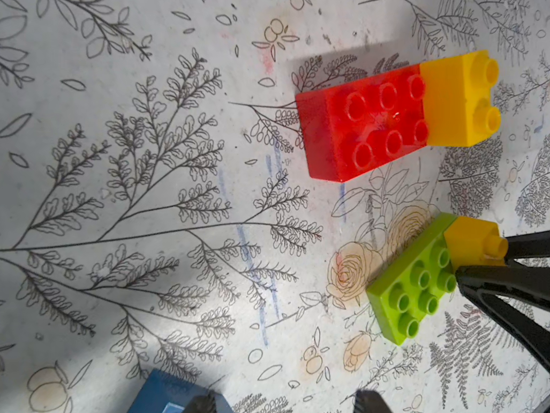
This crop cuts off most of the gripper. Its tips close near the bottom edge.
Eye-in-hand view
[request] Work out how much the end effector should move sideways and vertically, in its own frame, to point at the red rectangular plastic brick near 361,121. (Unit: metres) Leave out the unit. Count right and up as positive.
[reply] [0.029, 0.053]
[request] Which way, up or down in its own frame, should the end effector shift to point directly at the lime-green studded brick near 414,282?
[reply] down
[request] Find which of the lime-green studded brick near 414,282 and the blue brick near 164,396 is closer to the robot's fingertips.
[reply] blue brick
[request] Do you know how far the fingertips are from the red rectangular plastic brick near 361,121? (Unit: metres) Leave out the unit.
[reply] 0.091
